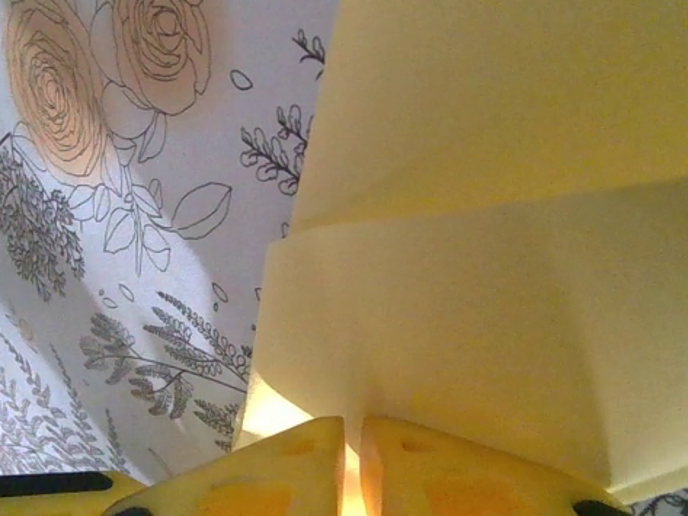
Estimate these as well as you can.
What's the range from the camera to the paper at x=540, y=167? Round it. Spell it out. Answer: six centimetres
Measure how far the paper at x=540, y=167 and pixel x=495, y=508 are from each other. Round it. Spell it out. Answer: four centimetres
Compute the depth of pixel x=243, y=211 in camera coordinates. Round it. Spell it out. Answer: nine centimetres
